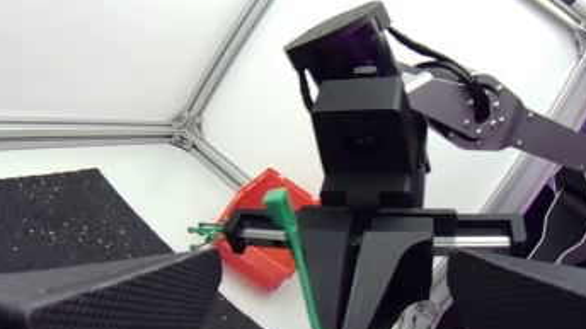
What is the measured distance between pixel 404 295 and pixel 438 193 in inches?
26.42

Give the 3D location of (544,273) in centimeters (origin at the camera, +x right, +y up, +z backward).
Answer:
(4.1, -1.9, -5.2)

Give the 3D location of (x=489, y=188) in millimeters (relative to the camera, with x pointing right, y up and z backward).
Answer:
(424, -54, -759)

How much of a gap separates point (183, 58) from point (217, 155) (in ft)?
0.817

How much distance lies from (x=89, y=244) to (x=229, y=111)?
561 mm

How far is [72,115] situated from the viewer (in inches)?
25.45

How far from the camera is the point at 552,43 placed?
2.243ft

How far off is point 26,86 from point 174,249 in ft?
1.203

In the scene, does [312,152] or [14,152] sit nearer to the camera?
[14,152]

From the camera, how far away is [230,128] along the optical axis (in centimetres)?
95.1

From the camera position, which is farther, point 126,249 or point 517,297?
point 126,249

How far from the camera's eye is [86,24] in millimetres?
552

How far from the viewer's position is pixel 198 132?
963mm

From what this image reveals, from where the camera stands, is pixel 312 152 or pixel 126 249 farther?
pixel 312 152

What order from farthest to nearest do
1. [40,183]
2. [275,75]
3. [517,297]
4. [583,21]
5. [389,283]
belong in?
[275,75], [583,21], [40,183], [389,283], [517,297]

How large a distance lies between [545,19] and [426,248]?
31.78 inches

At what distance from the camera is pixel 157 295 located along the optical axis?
66 mm

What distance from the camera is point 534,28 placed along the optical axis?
0.696m

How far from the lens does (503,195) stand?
28.00 inches

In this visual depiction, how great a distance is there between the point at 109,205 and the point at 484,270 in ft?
1.907

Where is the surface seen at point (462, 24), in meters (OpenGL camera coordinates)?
(0.368, 0.309, -0.752)

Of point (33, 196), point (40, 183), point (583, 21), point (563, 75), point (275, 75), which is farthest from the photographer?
point (275, 75)

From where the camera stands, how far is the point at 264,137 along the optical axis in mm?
922
